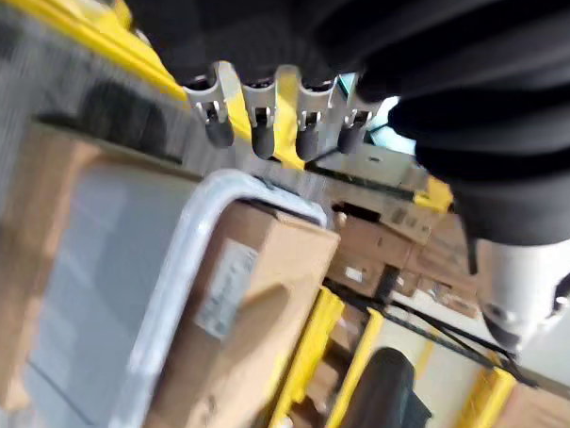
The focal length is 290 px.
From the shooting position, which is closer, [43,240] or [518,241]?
[518,241]

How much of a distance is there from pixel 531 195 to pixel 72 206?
593 mm

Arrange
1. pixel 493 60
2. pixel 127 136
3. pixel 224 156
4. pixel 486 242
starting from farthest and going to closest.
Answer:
pixel 224 156
pixel 127 136
pixel 486 242
pixel 493 60

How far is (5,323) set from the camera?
0.54 m

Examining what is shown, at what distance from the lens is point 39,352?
19.67 inches

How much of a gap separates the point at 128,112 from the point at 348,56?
809 mm

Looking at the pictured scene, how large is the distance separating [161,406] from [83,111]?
61.6cm

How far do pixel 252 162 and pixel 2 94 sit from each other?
767 mm

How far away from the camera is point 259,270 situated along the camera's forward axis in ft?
1.26

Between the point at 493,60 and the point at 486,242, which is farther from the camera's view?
the point at 486,242

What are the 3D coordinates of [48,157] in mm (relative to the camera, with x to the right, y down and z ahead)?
(-412, -97, 519)

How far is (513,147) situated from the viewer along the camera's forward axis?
9.1 cm

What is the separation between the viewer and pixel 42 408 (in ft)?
1.57

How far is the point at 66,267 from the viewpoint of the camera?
0.49 m

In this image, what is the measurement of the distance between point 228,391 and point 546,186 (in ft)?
1.53

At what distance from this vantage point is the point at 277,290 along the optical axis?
0.47 m

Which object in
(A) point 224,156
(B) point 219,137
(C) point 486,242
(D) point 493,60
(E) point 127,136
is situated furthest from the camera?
(A) point 224,156

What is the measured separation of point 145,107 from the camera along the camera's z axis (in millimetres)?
766

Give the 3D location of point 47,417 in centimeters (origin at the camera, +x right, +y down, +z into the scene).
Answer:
(-39.5, 33.8, 46.6)

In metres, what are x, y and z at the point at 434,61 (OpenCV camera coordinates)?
(0.027, -0.028, 0.055)

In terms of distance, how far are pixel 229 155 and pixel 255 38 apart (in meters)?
1.04

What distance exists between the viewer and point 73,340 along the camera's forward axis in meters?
0.46

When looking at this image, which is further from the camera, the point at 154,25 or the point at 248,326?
the point at 248,326
